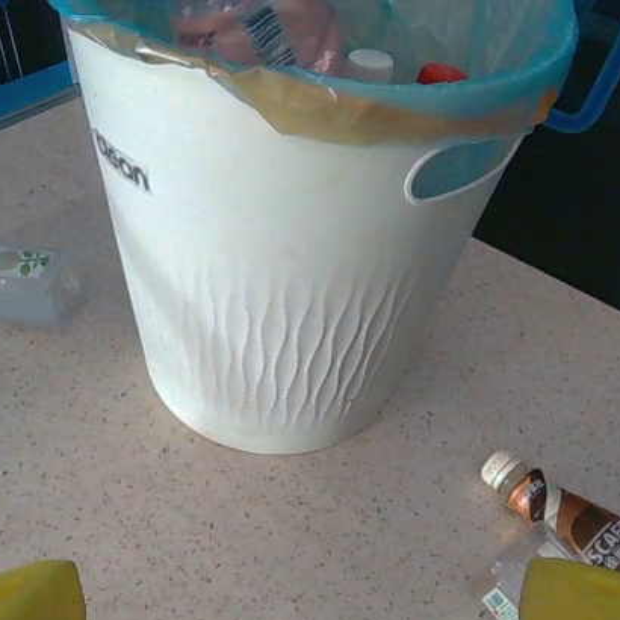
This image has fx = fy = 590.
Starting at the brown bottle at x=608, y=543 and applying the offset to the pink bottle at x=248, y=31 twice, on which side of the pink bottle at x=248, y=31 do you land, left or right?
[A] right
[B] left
[B] left
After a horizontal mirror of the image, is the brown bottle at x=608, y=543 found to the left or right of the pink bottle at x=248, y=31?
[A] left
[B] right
[A] left
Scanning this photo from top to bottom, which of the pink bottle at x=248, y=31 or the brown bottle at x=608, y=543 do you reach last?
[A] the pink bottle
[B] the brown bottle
[B] the brown bottle
